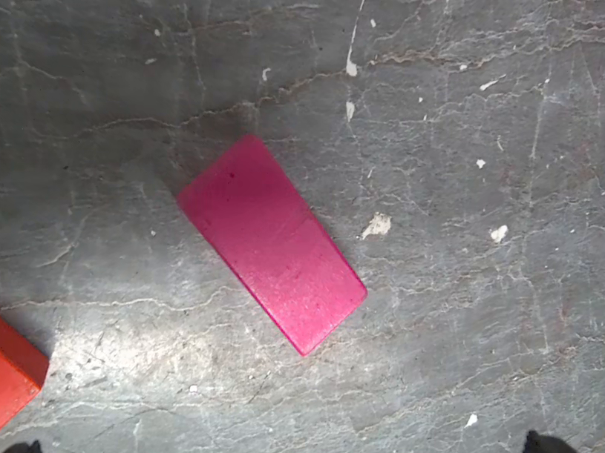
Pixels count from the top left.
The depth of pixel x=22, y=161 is 13.2 centimeters.
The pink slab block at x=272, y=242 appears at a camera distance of 14.6 centimeters.
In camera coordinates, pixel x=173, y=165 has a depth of 14.5 centimeters.
